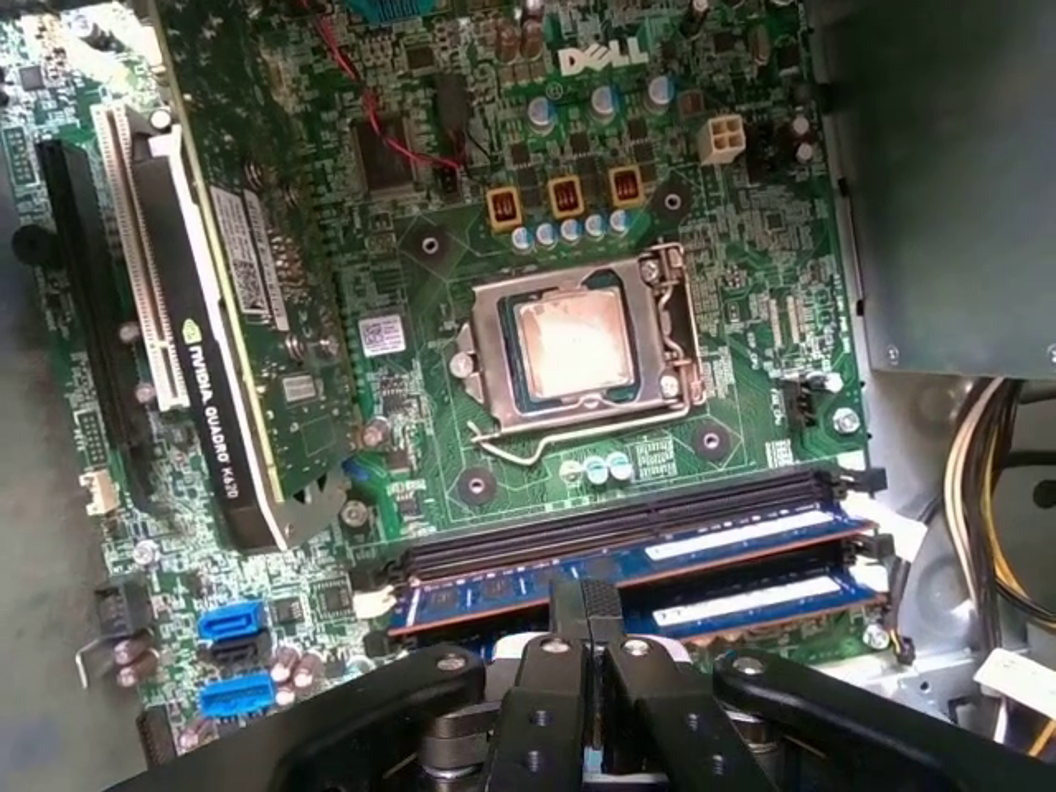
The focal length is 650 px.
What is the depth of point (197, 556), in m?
0.204
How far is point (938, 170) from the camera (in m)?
0.166
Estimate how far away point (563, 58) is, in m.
0.194
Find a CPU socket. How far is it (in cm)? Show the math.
Location: (584, 345)
Endpoints: (459, 377), (694, 325)
Size in the image = √((694 - 459)² + (377 - 325)²) = 241 px
Real size ≈ 7.4 cm
Depth = focal length · real size / size in the image = 650 · 7.4 / 241 = 20.0 cm
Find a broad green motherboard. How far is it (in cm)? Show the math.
Location: (525, 276)
Endpoints: (63, 389), (840, 265)
Size in the image = √((840 - 63)² + (389 - 265)²) = 787 px
Real size ≈ 24.3 cm
Depth = focal length · real size / size in the image = 650 · 24.3 / 787 = 20.1 cm
